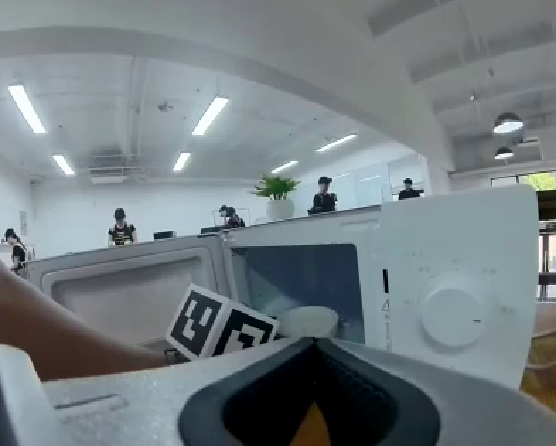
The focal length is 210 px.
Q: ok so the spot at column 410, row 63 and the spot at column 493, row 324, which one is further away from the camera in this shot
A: the spot at column 410, row 63
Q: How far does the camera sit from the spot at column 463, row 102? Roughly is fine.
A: 3.1 m
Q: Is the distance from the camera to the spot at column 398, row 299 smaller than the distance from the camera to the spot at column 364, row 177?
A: yes
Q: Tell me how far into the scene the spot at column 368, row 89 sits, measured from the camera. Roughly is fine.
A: 2.1 m
